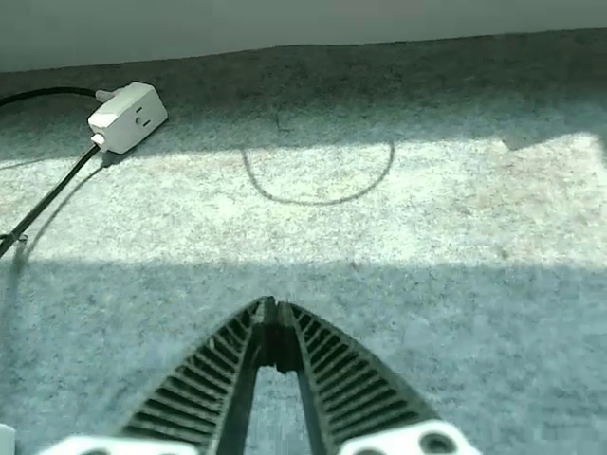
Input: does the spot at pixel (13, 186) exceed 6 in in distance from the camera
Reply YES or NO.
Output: YES
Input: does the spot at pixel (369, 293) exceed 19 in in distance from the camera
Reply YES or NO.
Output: NO
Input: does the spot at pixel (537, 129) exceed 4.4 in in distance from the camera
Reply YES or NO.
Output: YES
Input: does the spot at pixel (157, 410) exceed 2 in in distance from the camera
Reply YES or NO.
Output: YES
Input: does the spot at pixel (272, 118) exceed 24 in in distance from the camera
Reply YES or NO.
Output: NO
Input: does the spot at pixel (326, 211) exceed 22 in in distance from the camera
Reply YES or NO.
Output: NO
